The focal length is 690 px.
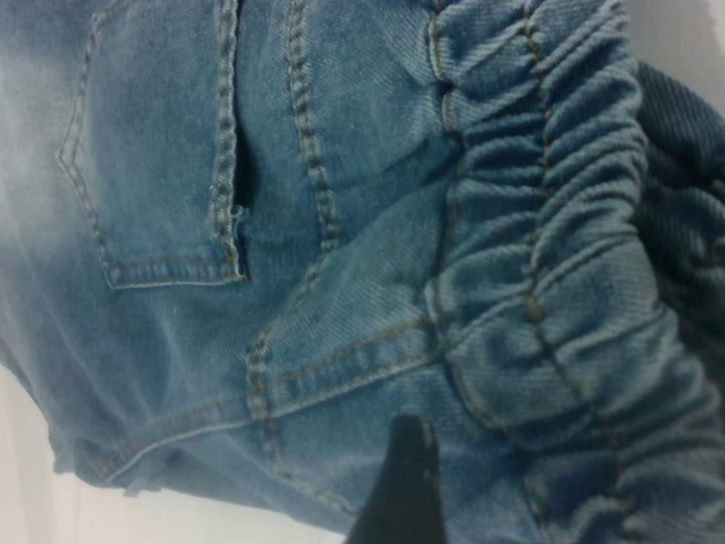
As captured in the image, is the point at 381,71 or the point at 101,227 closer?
the point at 381,71

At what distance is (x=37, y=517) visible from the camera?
0.502 metres

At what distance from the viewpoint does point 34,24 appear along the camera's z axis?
1.057ft

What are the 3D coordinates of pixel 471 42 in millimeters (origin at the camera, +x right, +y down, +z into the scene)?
(26, -55, 169)

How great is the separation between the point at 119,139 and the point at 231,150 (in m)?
0.074

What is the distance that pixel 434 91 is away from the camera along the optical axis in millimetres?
179

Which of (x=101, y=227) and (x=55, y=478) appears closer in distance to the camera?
(x=101, y=227)

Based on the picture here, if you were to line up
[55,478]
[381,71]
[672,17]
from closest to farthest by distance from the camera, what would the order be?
[672,17], [381,71], [55,478]

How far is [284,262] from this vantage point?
0.752 feet

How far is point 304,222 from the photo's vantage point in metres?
0.223

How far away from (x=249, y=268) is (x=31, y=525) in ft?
1.290

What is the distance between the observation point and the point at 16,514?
1.785ft

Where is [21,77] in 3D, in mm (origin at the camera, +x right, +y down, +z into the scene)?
(-161, -92, 332)

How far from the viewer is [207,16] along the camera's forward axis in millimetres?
237

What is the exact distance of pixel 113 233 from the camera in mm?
299

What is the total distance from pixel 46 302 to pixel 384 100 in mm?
228

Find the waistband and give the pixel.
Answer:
(557, 261)

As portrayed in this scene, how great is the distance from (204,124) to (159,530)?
218mm
